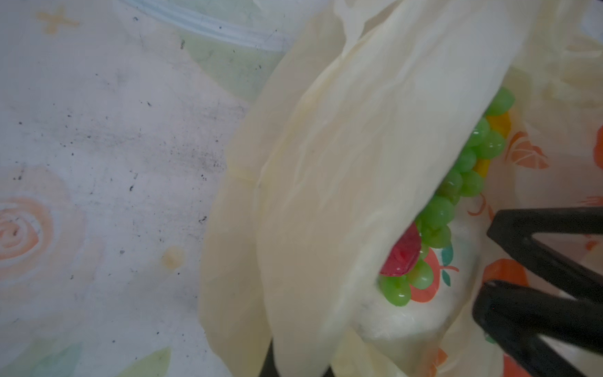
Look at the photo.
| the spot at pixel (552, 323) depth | 70 mm |
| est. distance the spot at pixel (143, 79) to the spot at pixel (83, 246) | 108 mm |
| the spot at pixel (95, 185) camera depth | 139 mm |
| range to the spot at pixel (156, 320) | 134 mm |
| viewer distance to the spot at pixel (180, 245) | 145 mm |
